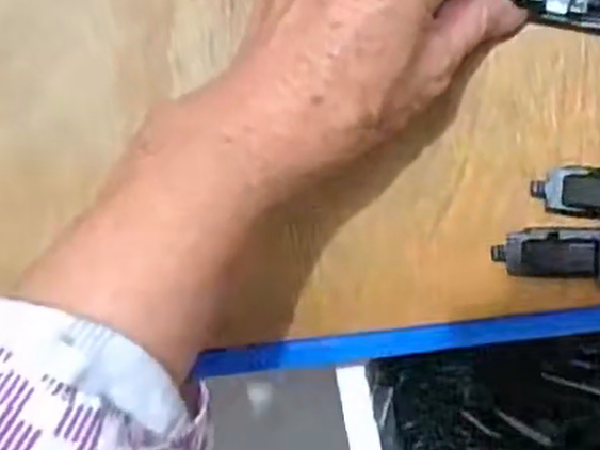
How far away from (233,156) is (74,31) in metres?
0.143

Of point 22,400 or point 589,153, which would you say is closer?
point 22,400

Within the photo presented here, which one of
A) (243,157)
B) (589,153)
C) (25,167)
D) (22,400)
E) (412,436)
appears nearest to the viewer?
(22,400)

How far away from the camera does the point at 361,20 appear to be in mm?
238

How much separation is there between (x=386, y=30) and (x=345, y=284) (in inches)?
4.71

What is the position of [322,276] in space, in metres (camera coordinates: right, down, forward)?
(0.010, 0.021, 0.323)

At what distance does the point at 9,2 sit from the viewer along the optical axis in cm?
34.4

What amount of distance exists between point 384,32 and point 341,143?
38mm

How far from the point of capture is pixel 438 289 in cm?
31.8

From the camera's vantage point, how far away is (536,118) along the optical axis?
302 millimetres

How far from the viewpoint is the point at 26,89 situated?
0.347 meters

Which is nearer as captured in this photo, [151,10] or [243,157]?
[243,157]

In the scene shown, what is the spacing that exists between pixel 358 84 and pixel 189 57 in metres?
0.113

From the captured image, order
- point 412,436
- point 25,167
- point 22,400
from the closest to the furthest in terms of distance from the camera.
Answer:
point 22,400
point 25,167
point 412,436

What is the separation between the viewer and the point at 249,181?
0.234m

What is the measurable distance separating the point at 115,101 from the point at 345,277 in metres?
0.125

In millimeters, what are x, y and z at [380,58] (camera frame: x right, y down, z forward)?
(26, -53, 242)

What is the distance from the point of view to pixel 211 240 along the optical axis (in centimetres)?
23.0

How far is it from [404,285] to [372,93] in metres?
0.103

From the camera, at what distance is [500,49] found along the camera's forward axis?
0.987ft

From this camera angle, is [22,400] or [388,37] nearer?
[22,400]

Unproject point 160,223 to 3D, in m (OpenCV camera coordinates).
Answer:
(-0.040, -0.001, 0.229)

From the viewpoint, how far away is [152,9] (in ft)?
1.074
